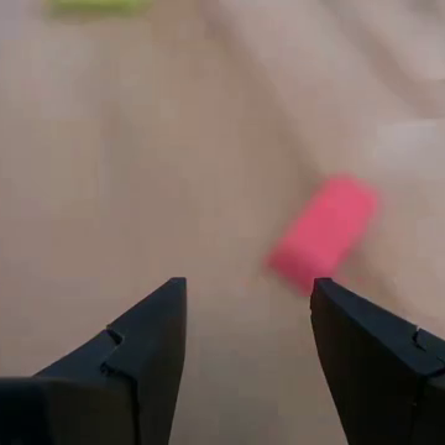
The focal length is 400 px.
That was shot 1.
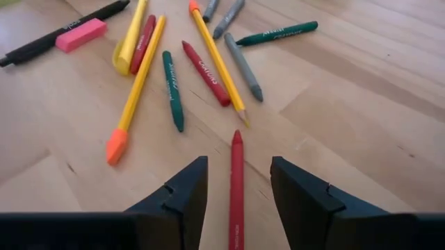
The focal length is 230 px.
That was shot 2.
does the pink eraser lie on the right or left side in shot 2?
left
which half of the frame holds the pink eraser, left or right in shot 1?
right
